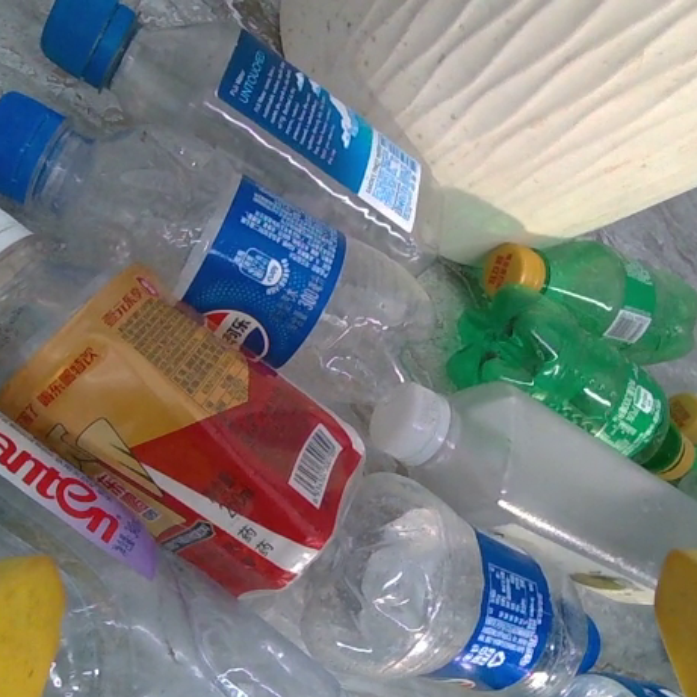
TCP lateral offset to the blue-capped bottle at (207,79) (centimeters) = 5.0 to the left
forward gap from fingertips along the gripper's axis to the blue-capped bottle at (207,79) (centimeters) = 14.9
hand-cam up/down offset from the tool axis to the blue-capped bottle at (207,79) (centimeters) = 7.2 up
